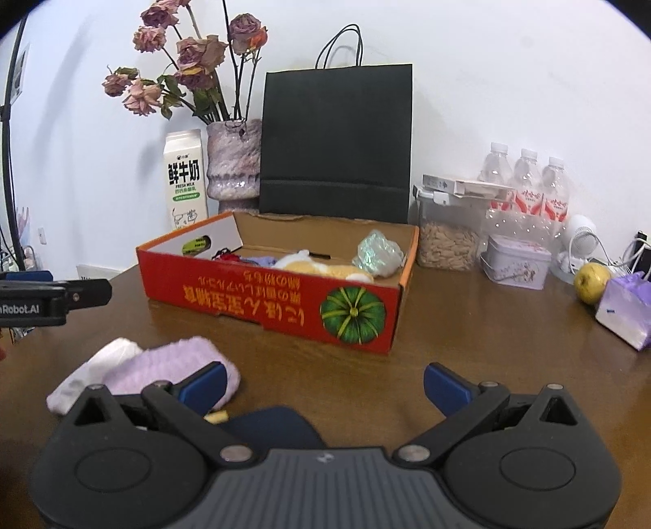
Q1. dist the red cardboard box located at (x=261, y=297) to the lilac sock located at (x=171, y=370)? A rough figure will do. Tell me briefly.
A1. Around 122 mm.

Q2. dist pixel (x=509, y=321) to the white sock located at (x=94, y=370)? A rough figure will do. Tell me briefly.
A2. Around 443 mm.

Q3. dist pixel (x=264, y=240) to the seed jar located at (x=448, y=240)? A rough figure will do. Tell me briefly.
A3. Around 311 mm.

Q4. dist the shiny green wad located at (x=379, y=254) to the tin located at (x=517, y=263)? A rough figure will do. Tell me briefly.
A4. Around 227 mm.

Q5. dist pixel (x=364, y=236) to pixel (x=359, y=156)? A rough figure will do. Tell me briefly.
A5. Around 126 mm.

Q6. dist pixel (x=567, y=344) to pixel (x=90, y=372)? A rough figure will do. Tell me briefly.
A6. Around 494 mm.

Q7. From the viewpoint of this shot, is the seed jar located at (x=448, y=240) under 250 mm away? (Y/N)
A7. N

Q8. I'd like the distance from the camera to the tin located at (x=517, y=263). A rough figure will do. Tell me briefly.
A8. Maybe 403 mm.

